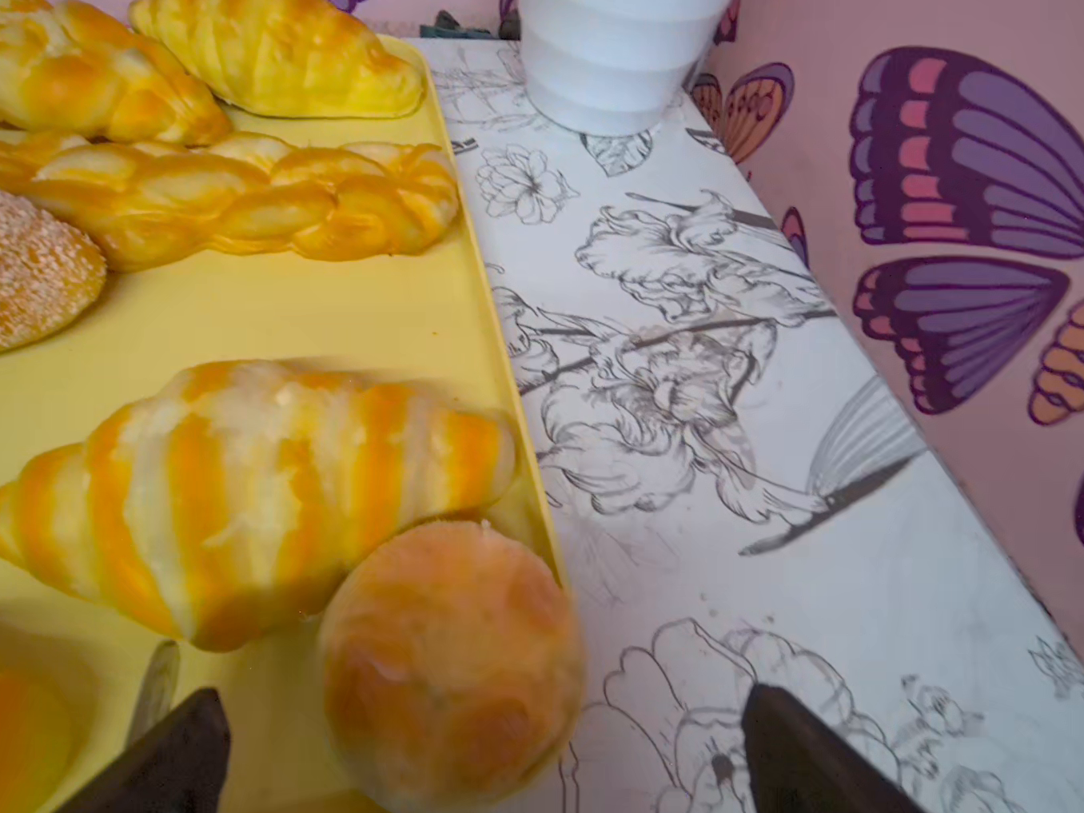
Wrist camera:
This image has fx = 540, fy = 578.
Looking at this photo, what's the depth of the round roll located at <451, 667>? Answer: 5.0 inches
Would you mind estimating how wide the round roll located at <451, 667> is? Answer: 2.6 inches
